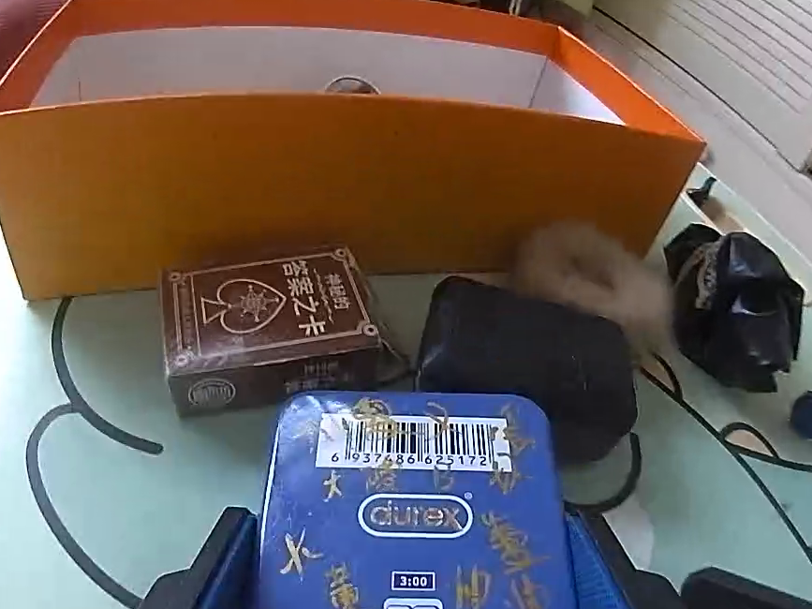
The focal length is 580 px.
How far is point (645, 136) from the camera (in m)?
0.176
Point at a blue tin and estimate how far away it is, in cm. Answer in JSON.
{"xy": [416, 538], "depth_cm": 10.9}
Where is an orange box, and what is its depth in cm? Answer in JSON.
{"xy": [337, 185], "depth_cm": 16.0}
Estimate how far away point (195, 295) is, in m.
0.148
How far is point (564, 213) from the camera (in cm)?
19.3
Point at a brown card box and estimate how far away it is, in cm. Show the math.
Pixel: (272, 327)
Opposite edges: (163, 347), (370, 313)
Size in the image = √((370 - 163)² + (347 - 313)²) = 210 px
Actual size ≈ 5.5 cm
Distance = focal length × actual size / size in the image = 580 × 5.5 / 210 = 15.2 cm
